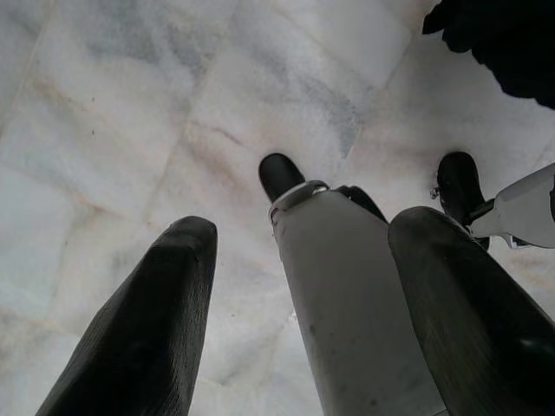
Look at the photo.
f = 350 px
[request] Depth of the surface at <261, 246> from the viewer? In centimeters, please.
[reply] 62.7 cm
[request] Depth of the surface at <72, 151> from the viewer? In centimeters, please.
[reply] 58.5 cm
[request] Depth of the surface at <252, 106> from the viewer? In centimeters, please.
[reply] 58.8 cm
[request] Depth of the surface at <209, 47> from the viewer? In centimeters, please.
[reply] 57.0 cm
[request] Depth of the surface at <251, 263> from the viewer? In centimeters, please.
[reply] 63.1 cm
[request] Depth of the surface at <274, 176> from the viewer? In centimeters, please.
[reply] 57.7 cm
